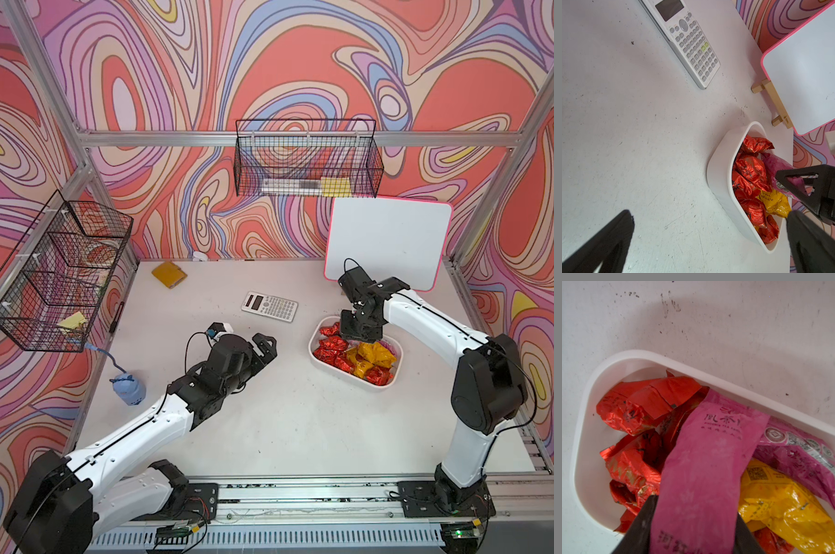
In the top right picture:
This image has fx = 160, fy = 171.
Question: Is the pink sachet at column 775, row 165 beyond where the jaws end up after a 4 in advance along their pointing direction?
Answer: Yes.

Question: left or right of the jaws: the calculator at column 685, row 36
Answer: Left.

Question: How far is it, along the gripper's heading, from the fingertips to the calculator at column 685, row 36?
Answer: 0.245 m.

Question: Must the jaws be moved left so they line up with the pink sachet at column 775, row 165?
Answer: No.

